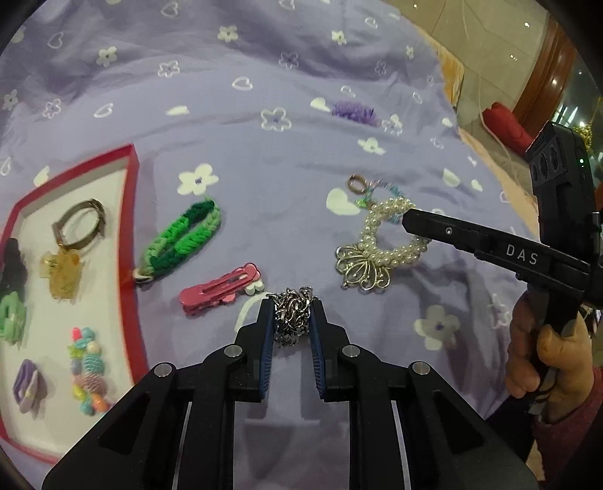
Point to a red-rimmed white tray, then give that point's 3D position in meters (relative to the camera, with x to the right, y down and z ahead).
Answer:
(129,211), at (-0.140, -0.032, 0.166)

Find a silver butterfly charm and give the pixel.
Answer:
(358, 267)

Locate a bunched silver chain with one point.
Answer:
(294, 307)

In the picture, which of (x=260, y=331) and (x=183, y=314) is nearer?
(x=260, y=331)

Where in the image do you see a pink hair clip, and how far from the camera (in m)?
(218, 288), 0.152 m

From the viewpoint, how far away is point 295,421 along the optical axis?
0.108 meters

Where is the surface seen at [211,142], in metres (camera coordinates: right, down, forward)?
(-0.093, -0.124, 0.242)

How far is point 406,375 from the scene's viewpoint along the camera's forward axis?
65mm

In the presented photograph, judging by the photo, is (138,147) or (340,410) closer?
(340,410)

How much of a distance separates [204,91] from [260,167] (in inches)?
8.48

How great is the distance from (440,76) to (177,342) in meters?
0.937

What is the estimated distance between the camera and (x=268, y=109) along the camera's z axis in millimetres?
288

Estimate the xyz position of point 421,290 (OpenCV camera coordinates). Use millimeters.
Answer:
(115, 37, 180)

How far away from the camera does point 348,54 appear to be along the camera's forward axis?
15.34 inches

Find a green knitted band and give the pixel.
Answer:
(181, 238)

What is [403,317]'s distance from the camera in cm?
16.3

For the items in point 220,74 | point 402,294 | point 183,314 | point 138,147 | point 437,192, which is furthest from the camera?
point 220,74

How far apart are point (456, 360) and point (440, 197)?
23.8 cm

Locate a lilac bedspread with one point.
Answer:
[263,158]

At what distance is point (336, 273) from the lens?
0.605 feet

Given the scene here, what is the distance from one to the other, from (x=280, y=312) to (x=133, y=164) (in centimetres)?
21.3

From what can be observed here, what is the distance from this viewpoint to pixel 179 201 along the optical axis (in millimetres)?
197

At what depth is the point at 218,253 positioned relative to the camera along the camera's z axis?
173mm
